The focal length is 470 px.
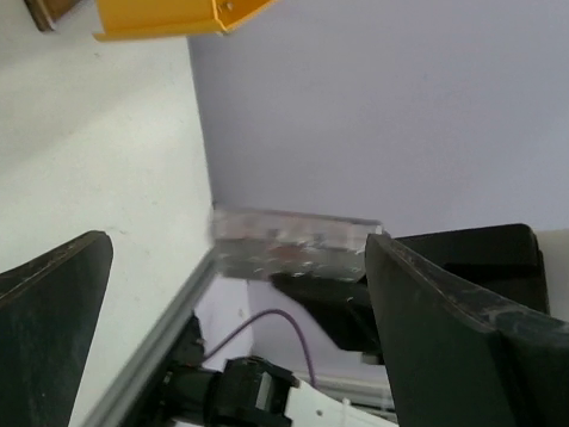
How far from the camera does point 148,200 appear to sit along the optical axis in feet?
1.656

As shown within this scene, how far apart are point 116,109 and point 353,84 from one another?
32.5 centimetres

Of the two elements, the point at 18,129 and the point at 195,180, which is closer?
the point at 18,129

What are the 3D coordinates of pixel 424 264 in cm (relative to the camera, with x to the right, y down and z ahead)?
(3.3, 1.2, 11.6)

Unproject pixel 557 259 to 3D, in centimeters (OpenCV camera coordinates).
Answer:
(12.9, 2.2, 23.1)

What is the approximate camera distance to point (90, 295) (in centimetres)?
13.1

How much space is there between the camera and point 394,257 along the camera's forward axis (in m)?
0.124

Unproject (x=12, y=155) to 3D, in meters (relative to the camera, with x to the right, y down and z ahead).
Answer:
(-0.195, -0.041, 0.320)

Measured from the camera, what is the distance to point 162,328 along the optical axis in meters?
0.545

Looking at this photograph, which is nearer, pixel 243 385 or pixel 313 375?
pixel 243 385

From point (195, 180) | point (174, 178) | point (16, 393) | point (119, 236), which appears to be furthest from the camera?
point (195, 180)

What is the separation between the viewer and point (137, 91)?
1.549 feet

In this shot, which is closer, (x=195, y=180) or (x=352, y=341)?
(x=352, y=341)

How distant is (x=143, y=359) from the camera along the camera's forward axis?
0.506 meters

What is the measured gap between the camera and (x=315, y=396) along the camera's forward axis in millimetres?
521

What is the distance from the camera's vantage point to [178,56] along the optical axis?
1.818 ft

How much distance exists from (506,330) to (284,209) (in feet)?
2.176

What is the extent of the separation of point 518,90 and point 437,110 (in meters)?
0.096

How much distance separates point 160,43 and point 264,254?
38.9cm

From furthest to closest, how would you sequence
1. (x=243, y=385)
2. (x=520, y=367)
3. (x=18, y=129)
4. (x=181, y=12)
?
(x=243, y=385)
(x=18, y=129)
(x=181, y=12)
(x=520, y=367)

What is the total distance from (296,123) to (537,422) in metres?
0.623

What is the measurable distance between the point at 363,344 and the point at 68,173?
0.904 ft

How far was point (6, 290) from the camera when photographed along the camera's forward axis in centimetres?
9.2
